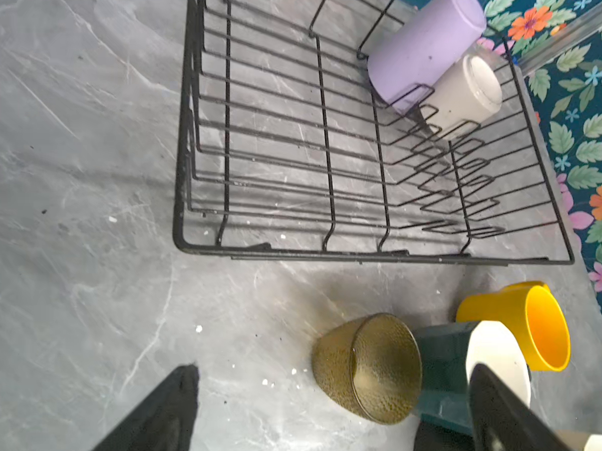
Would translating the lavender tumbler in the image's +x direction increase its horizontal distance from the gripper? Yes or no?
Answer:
yes
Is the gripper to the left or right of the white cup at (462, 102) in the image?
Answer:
left
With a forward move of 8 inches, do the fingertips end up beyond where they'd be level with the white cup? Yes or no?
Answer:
no
